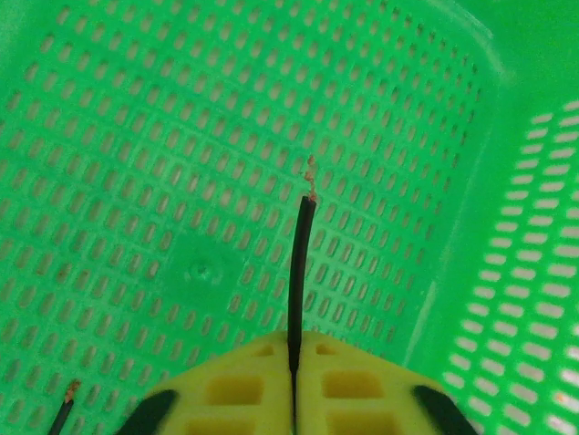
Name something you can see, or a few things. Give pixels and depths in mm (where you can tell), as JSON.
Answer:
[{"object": "black wire", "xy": [301, 264]}, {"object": "green basket", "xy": [134, 136], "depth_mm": 129}]

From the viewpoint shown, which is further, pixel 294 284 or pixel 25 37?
pixel 25 37

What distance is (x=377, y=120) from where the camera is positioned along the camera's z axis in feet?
0.493

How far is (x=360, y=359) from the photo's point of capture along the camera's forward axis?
0.075 m

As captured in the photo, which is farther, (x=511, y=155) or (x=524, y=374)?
(x=511, y=155)

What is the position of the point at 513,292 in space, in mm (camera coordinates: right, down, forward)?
(84, 28, 133)

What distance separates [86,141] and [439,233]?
0.145 meters

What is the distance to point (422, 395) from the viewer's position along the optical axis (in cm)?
6.2

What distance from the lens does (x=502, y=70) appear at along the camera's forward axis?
163 mm

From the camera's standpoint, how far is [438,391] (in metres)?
0.063

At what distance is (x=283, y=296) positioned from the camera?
0.140 m

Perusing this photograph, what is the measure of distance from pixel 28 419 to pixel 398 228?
0.151 metres

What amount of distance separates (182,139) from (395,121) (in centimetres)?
8.8

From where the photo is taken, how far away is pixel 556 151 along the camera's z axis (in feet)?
0.461

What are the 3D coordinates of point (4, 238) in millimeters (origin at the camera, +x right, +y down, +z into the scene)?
(-96, 7, 119)

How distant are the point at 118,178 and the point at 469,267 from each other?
0.144 meters

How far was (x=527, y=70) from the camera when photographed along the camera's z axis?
0.517ft

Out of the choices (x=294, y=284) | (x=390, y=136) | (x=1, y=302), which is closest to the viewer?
(x=294, y=284)
